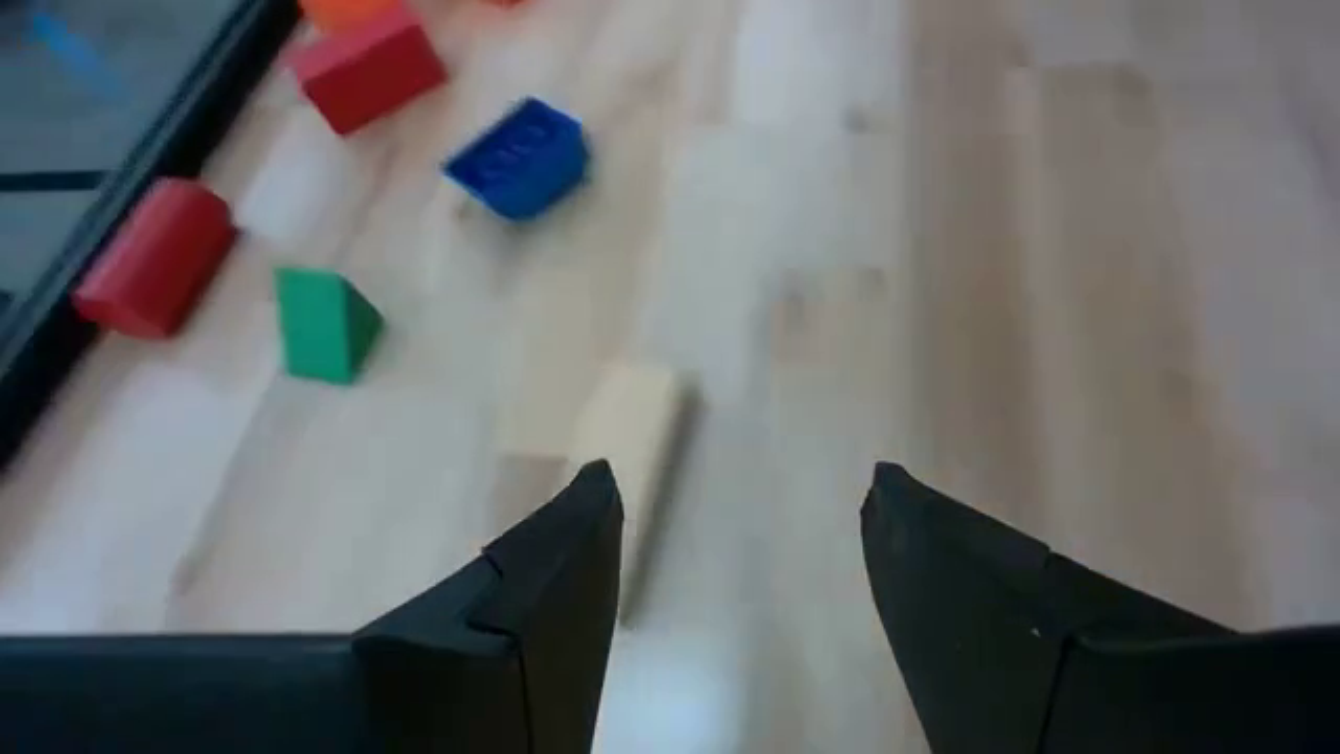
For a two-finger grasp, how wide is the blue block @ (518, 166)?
My estimate is 4.7 cm.
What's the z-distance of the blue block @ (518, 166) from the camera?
Somewhere near 25.2 cm.
